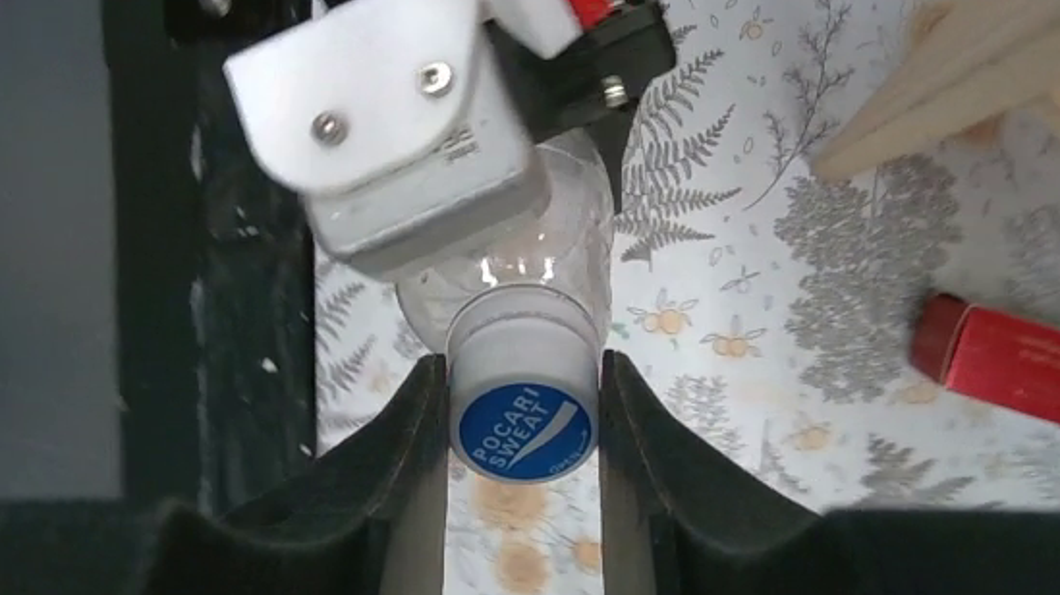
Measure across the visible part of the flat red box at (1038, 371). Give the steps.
Physical span ≈ 4.1 cm
Opposite edges: (1025, 415), (1053, 326)
Span in the image = √((1053 − 1025)² + (415 − 326)²) = 93 px
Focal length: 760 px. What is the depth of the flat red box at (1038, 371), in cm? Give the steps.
Depth = focal length × physical span ÷ span in the image = 760 × 4.1 ÷ 93 = 33.5 cm
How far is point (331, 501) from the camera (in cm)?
7.8
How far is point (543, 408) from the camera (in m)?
0.134
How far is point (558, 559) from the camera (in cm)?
40.9
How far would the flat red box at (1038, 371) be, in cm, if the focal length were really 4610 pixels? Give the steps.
Depth = focal length × physical span ÷ span in the image = 4610 × 4.1 ÷ 93 = 203.2 cm
